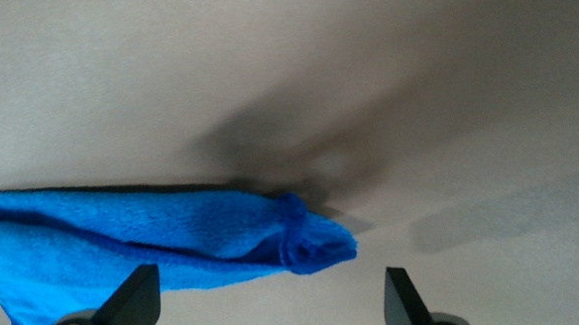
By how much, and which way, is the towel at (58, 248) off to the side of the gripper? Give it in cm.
Close to 10.6 centimetres left.
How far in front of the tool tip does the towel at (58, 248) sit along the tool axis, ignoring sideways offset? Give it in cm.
Looks like 2.1 centimetres.
